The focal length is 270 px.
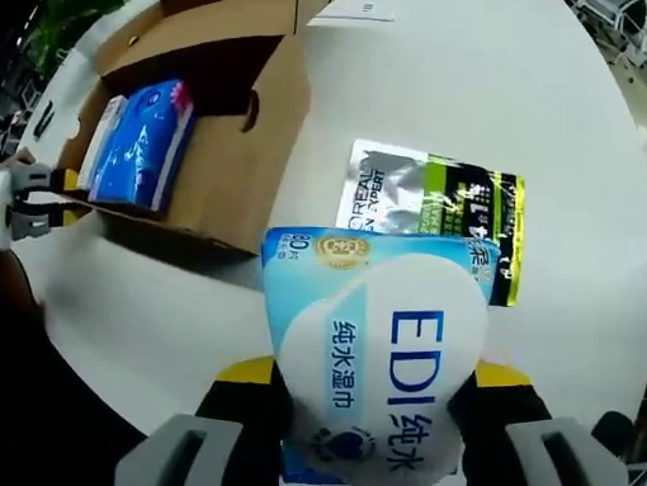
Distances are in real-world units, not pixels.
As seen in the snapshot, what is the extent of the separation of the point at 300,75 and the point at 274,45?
0.117 feet

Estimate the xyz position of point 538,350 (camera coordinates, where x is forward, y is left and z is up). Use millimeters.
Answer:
(161, -182, -96)

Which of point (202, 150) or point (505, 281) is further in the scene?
point (202, 150)

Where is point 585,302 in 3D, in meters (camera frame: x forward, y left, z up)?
(0.158, -0.248, -0.060)

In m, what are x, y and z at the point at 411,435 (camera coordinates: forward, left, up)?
(0.074, -0.029, -0.070)

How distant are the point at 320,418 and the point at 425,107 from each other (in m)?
0.259

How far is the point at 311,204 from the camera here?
8.54 inches

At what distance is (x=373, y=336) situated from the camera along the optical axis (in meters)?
0.076

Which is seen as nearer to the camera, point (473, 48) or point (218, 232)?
point (218, 232)

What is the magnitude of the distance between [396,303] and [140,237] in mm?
278

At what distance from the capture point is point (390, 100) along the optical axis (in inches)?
8.96

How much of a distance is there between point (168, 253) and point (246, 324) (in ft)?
0.355

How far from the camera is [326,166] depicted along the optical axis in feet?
0.728

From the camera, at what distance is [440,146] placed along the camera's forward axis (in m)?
0.211

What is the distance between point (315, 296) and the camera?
0.264 feet

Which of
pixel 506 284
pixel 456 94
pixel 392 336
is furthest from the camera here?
pixel 456 94

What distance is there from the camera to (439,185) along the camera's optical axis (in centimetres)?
20.0

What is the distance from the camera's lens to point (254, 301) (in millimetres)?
208

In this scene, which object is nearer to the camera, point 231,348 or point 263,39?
point 263,39

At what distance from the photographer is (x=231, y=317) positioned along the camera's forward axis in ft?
0.682

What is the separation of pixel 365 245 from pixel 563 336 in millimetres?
232

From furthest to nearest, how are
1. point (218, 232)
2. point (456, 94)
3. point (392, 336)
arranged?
point (456, 94) → point (218, 232) → point (392, 336)

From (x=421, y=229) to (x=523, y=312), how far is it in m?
0.116
